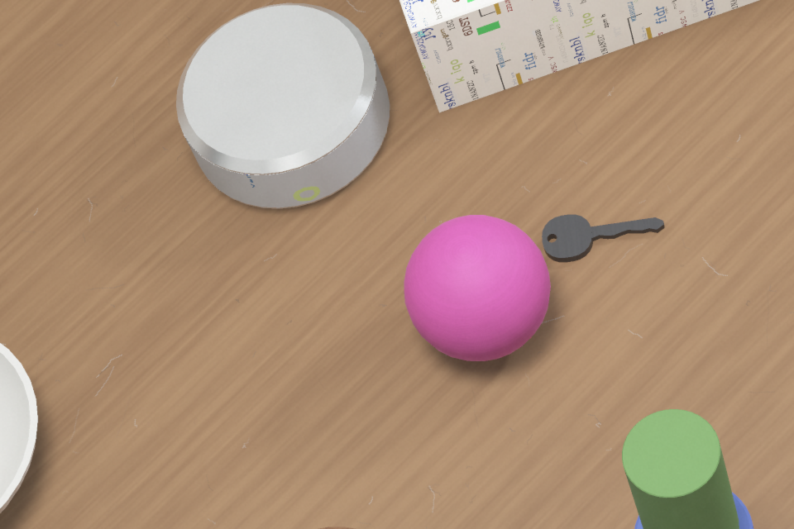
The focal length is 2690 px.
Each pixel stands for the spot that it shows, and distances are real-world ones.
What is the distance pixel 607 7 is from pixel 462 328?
0.161m

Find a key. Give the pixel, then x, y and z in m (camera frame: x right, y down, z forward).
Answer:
[584, 235], at (0.075, -0.012, 1.074)

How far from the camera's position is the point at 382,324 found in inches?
42.41

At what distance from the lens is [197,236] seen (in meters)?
1.118

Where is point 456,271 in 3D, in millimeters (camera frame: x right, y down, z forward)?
(22, 3, 1017)

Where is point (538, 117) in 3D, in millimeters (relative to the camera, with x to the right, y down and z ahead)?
(59, -61, 1112)

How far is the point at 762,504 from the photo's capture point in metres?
1.002

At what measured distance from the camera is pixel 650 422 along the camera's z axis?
896 mm

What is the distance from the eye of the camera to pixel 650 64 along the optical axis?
1.114m

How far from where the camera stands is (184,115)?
1109mm

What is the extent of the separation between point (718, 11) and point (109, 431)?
30.4 cm

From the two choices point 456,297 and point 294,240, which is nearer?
point 456,297

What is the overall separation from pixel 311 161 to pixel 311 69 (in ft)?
0.142

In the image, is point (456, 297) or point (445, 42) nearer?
point (456, 297)

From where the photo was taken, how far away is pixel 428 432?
3.437 ft

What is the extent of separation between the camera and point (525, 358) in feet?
3.462

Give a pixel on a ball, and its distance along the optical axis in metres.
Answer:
(476, 288), 1.014 metres

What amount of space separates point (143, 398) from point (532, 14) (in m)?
0.220
